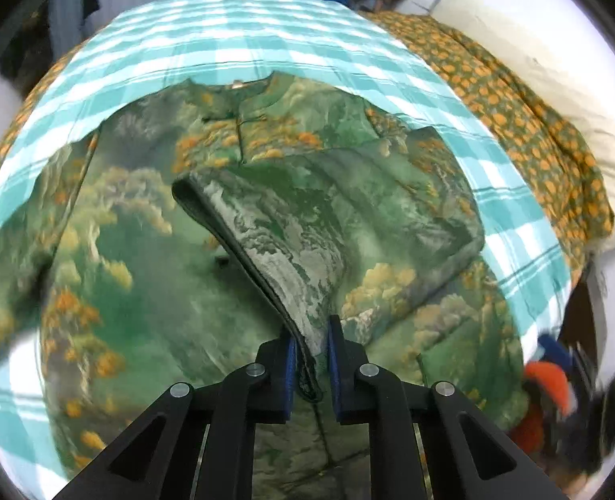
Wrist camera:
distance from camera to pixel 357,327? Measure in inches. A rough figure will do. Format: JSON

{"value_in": 6}

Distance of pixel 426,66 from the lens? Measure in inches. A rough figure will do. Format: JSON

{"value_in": 26}

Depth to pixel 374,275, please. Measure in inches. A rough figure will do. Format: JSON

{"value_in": 7}

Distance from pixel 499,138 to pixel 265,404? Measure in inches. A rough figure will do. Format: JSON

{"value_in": 34}

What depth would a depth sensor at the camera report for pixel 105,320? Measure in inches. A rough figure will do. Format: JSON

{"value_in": 6}

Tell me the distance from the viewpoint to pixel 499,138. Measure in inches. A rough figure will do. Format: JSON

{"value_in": 21}

